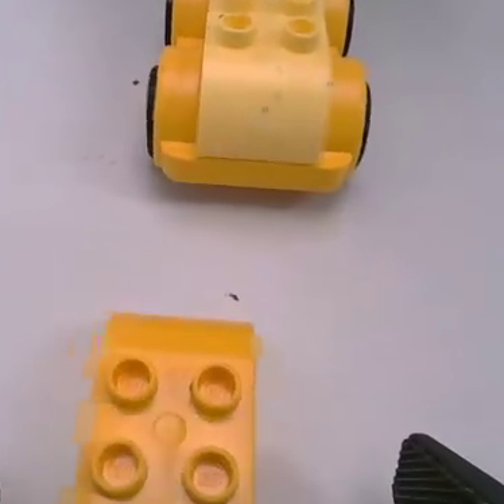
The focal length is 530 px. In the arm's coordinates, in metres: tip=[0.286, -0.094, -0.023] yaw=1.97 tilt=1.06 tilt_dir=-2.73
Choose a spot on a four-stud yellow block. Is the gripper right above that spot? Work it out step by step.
Four-stud yellow block: at (167, 453)
Spot straight below the gripper: (197, 466)
Offset right in the picture ≈ -0.005 m
Offset up in the picture ≈ 0.001 m
Picture right, in the arm's axes = (cos(yaw), sin(yaw)) = (cos(1.97), sin(1.97)) = (-0.389, 0.921)
Picture up, in the arm's axes = (-sin(yaw), cos(yaw)) = (-0.921, -0.389)
Move = offset right × picture right + offset up × picture up = -0.005 × (-0.389, 0.921) + 0.001 × (-0.921, -0.389) = (0.001, -0.005) m
New position = tip + move = (0.286, -0.094) + (0.001, -0.005) = (0.287, -0.099) m
Distance to move = √(0.001² + (-0.005)²) = 0.005 m
Lined up (within 0.02 m)? 0.005 < 0.02, so yes
